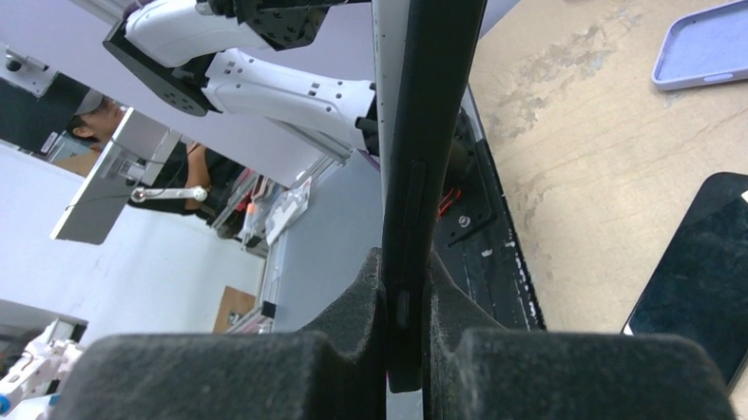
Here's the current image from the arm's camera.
How much more forward travel do the fingers need to be level with the lavender phone case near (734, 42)?
Options: 0.125 m | 0.233 m
Answer:
0.233 m
What's the horizontal offset of the lavender phone case from the tool tip in this view?
Options: 0.263 m right | 0.263 m left
Answer:
0.263 m right
